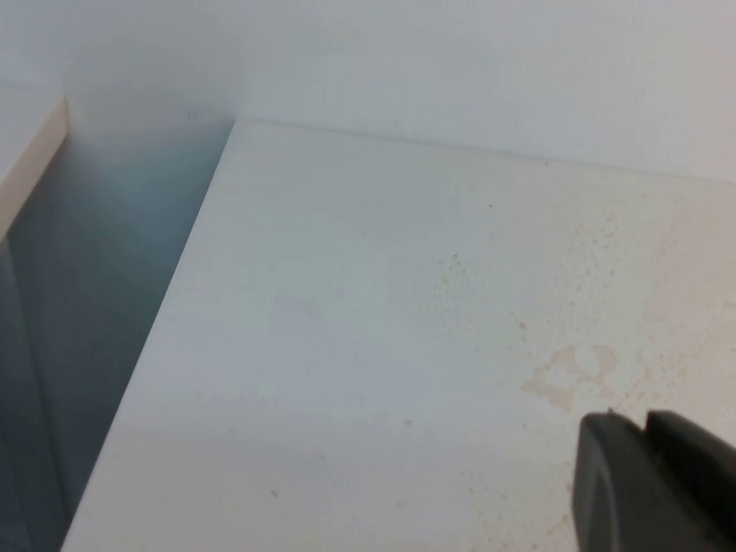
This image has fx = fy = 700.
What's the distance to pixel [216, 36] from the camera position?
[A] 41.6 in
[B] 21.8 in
[B] 21.8 in

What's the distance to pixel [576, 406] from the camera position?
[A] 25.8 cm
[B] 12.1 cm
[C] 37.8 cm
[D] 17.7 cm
[C] 37.8 cm

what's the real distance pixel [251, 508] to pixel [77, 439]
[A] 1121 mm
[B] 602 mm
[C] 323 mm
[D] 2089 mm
[B] 602 mm

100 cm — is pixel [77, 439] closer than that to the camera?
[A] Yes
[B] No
[A] Yes

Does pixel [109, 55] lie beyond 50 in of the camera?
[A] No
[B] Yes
[A] No

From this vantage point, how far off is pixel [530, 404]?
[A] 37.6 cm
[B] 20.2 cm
[A] 37.6 cm

